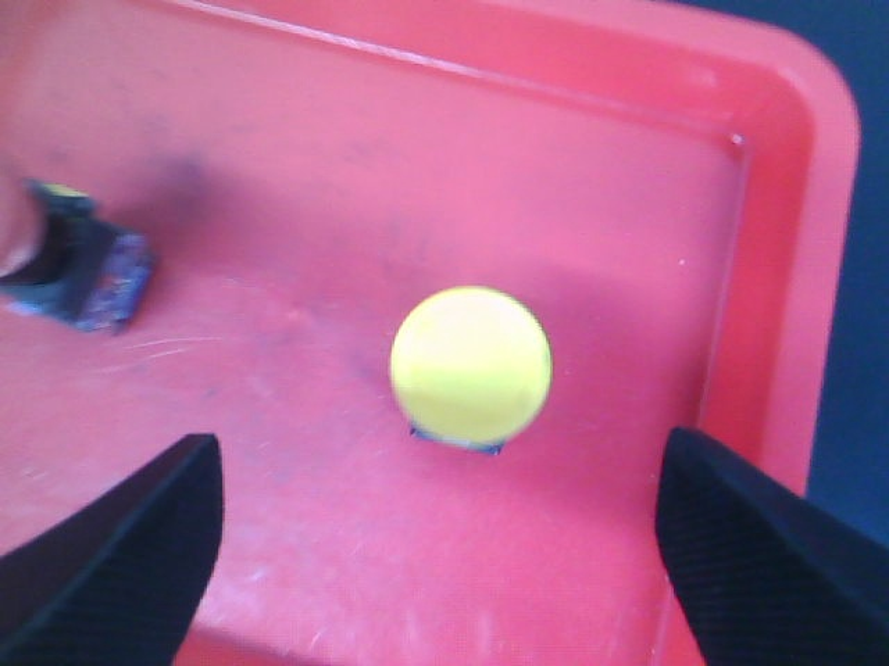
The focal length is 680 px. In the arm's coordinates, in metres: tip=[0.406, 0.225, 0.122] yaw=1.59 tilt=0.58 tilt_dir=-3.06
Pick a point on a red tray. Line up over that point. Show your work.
Red tray: pixel (778, 208)
Spot straight below the gripper: (447, 471)
Offset right in the image ≈ 0.112 m
Offset up in the image ≈ 0.090 m
Image right, in the arm's axes = (cos(yaw), sin(yaw)) = (cos(1.59), sin(1.59)) = (-0.019, 1.000)
Image up, in the arm's axes = (-sin(yaw), cos(yaw)) = (-1.000, -0.019)
Move = offset right × image right + offset up × image up = 0.112 × (-0.019, 1.000) + 0.090 × (-1.000, -0.019) = (-0.092, 0.110) m
Goal = tip + move = (0.406, 0.225) + (-0.092, 0.110) = (0.314, 0.335) m
Length of the move = √((-0.092)² + 0.110²) = 0.143 m
Lined up to begin with (within 0.02 m)? 0.143 ≥ 0.02, so no
